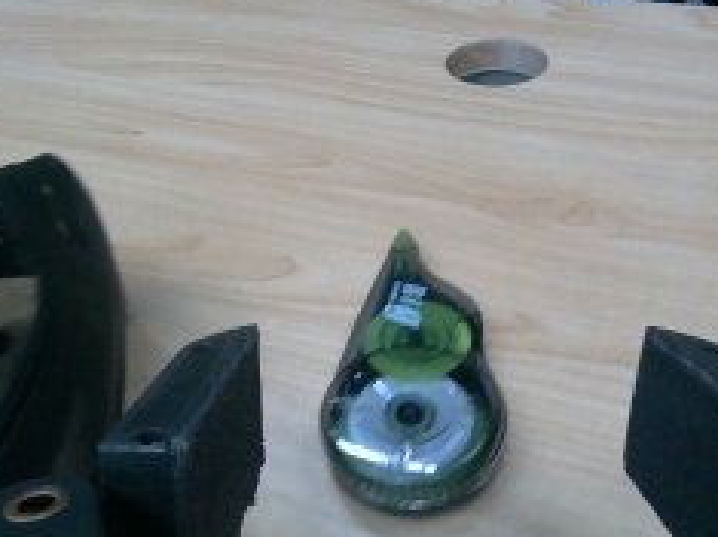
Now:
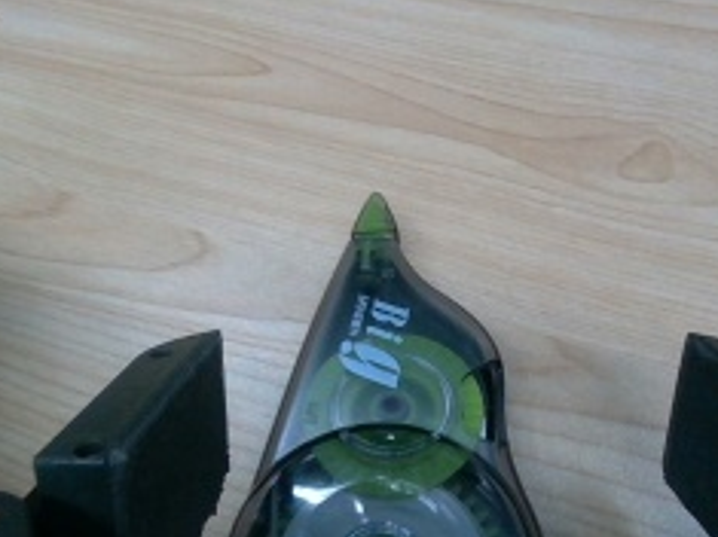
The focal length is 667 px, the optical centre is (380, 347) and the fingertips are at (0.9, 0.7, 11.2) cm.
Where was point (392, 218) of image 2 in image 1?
[414, 242]
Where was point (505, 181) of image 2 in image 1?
[487, 226]
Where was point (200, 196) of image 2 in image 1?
[288, 237]
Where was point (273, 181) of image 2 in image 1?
[335, 228]
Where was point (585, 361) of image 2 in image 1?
[535, 324]
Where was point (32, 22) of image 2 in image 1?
[167, 136]
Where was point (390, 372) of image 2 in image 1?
[414, 319]
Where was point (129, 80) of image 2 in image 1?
[236, 170]
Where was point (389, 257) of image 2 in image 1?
[413, 261]
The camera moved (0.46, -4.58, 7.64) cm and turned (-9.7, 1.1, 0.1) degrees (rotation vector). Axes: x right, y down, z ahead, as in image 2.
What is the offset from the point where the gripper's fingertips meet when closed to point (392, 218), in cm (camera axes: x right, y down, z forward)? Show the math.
Same point in image 1: (414, 242)
Lens distortion: small
Corrected for the turn = (414, 242) rotated by (9.7, -1.1, -0.1) degrees = (402, 122)
Parallax in y = 122 - 218 = -96 px
Pixels from centre = 122 - 347 = -225 px
Depth = (focal length * move down - pixels from centre * move ahead) / parallax = (667 * (-4.58) - (-225) * 7.64) / (-96) = (-3054.86 - (-1719)) / (-96) = -1335.86 / (-96) = 13.9 cm
Right of the camera = (x - centre x) * depth / focal length = (392 - 380) * 13.9 / 667 = 0.3 cm
Down from the camera = (y - centre y) * depth / focal length = (218 - 347) * 13.9 / 667 = -2.7 cm
Offset = (right, down, depth) - fingertips = (0.3, -2.7, 13.9) - (0.9, 0.7, 11.2) = (-0.6, -3.4, 2.7) cm
Between the fingers? no
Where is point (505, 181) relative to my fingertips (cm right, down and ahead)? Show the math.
Same point in image 1: (487, 226)
Lens distortion: small
Corrected for the turn = (487, 226) rotated by (9.7, -1.1, -0.1) degrees = (478, 105)
Parallax in y = 105 - 181 = -76 px
Pixels from centre = 105 - 347 = -242 px
Depth = (focal length * move down - pixels from centre * move ahead) / parallax = (667 * (-4.58) - (-242) * 7.64) / (-76) = (-3054.86 - (-1848.88)) / (-76) = -1205.98 / (-76) = 15.9 cm
Right of the camera = (x - centre x) * depth / focal length = (505 - 380) * 15.9 / 667 = 3.0 cm
Down from the camera = (y - centre y) * depth / focal length = (181 - 347) * 15.9 / 667 = -4.0 cm
Offset = (right, down, depth) - fingertips = (3.0, -4.0, 15.9) - (0.9, 0.7, 11.2) = (2.1, -4.7, 4.7) cm
Between the fingers? no
